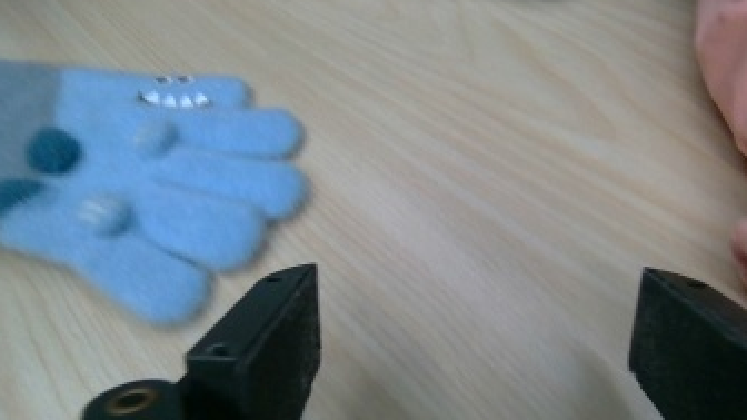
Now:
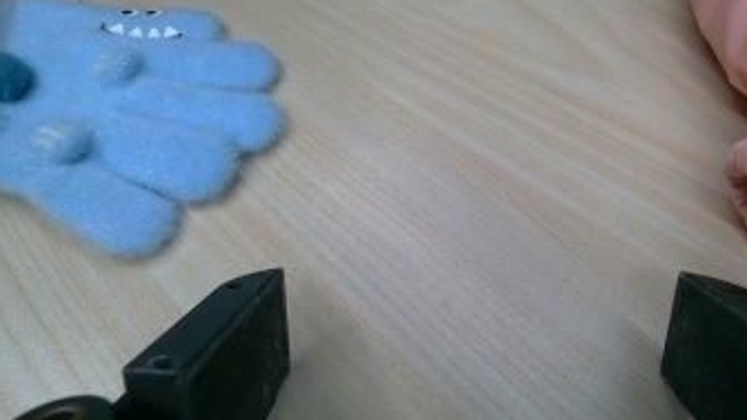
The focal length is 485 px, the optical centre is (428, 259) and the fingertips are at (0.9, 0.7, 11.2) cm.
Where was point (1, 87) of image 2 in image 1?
[50, 162]
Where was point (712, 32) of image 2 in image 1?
[720, 97]
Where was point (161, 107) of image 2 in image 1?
[194, 178]
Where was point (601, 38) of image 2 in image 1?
[612, 98]
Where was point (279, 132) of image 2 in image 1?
[302, 199]
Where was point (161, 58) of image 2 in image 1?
[193, 129]
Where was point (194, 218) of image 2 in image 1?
[224, 286]
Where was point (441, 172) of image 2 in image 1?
[456, 238]
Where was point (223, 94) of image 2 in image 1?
[251, 163]
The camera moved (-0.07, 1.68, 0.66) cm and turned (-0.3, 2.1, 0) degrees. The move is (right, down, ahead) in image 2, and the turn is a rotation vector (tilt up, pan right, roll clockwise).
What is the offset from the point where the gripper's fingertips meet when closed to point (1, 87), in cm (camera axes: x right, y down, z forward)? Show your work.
Same point in image 1: (50, 162)
Lens distortion: small
With the camera's turn undone = (50, 162) rotated by (0.3, -2.1, 0) degrees = (20, 156)
Disparity in y = 156 - 87 = 69 px
Pixels from centre = 156 - 259 = -103 px
Depth = (focal length * move down - pixels from centre * move ahead) / disparity = (485 * 1.68 - (-103) * 0.66) / 69 = (814.8 - (-67.98)) / 69 = 882.78 / 69 = 12.8 cm
Right of the camera = (x - centre x) * depth / focal length = (1 - 428) * 12.8 / 485 = -11.3 cm
Down from the camera = (y - centre y) * depth / focal length = (87 - 259) * 12.8 / 485 = -4.5 cm
Offset = (right, down, depth) - fingertips = (-11.3, -4.5, 12.8) - (0.9, 0.7, 11.2) = (-12.2, -5.2, 1.6) cm
Is that point where the fingertips would close? no
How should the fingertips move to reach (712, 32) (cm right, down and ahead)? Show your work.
Same point in image 1: (720, 97)
Lens distortion: small
With the camera's turn undone = (720, 97) rotated by (0.3, -2.1, 0) degrees = (697, 98)
Disparity in y = 98 - 32 = 66 px
Pixels from centre = 98 - 259 = -161 px
Depth = (focal length * move down - pixels from centre * move ahead) / disparity = (485 * 1.68 - (-161) * 0.66) / 66 = (814.8 - (-106.26)) / 66 = 921.06 / 66 = 14.0 cm
Right of the camera = (x - centre x) * depth / focal length = (712 - 428) * 14.0 / 485 = 8.2 cm
Down from the camera = (y - centre y) * depth / focal length = (32 - 259) * 14.0 / 485 = -6.6 cm
Offset = (right, down, depth) - fingertips = (8.2, -6.6, 14.0) - (0.9, 0.7, 11.2) = (7.3, -7.3, 2.8) cm
Is that point where the fingertips would close? no
